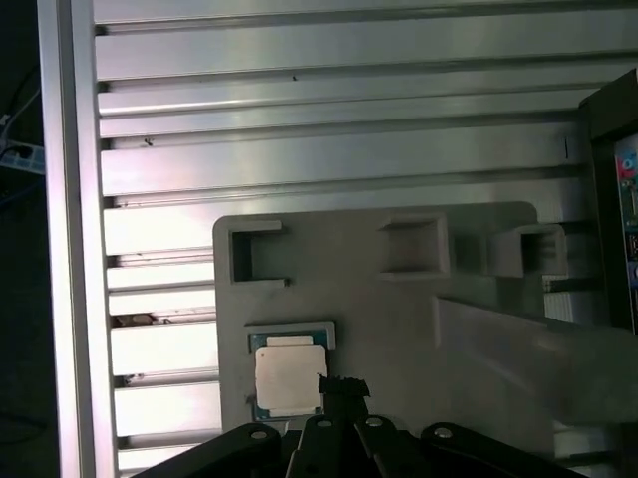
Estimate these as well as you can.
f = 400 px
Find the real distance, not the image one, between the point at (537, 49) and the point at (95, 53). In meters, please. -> approx. 0.307 m
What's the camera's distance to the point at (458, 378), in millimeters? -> approx. 259 mm
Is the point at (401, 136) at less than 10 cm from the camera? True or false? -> false
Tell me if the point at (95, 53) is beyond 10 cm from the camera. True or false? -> true
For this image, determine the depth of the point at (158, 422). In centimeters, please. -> approx. 25.8 cm
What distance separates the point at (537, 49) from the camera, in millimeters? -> approx. 274 mm
